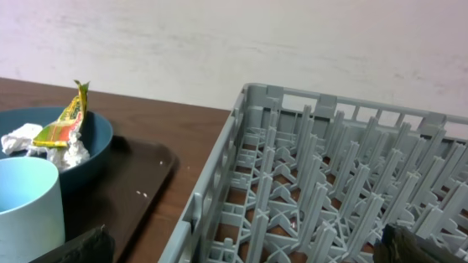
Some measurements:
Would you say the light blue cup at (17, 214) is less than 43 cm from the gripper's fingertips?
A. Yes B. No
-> A.
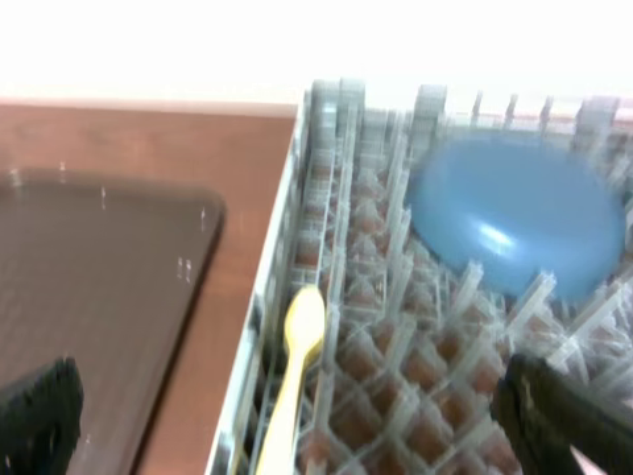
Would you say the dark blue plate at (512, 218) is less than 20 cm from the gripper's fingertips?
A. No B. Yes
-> A.
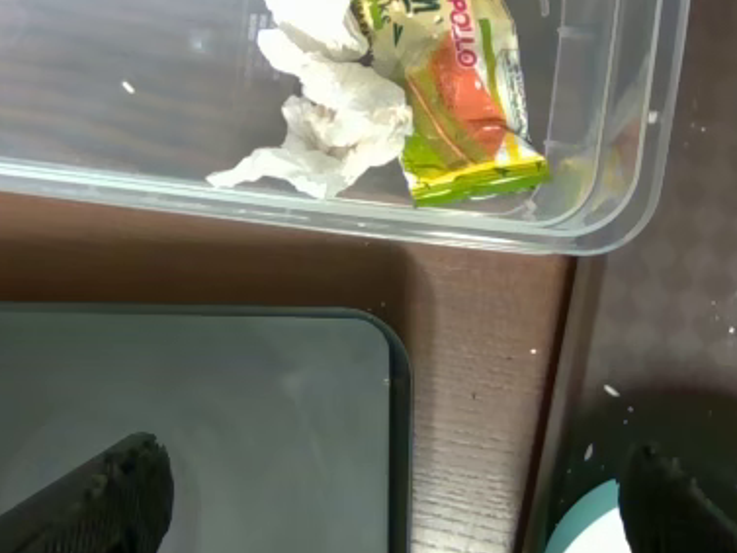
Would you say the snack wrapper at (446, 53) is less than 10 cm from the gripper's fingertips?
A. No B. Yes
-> A.
